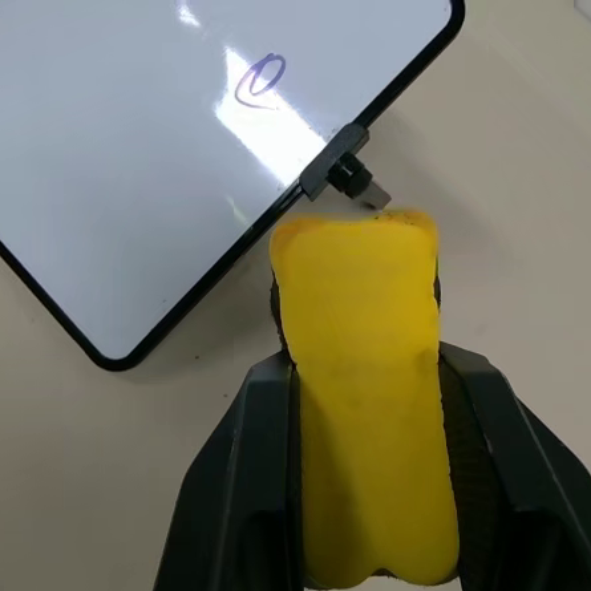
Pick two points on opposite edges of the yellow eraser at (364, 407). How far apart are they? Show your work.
True size ≈ 5.8 cm
Opposite edges: (351, 219), (377, 572)
Apparent size = √((377 − 351)² + (572 − 219)²) = 354 px
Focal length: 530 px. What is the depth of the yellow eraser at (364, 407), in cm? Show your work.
Depth = focal length × true size ÷ apparent size = 530 × 5.8 ÷ 354 = 8.7 cm
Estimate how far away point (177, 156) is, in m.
0.21
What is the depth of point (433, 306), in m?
0.09
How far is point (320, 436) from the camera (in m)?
0.08
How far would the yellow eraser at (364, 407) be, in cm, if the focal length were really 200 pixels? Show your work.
Depth = focal length × true size ÷ apparent size = 200 × 5.8 ÷ 354 = 3.3 cm
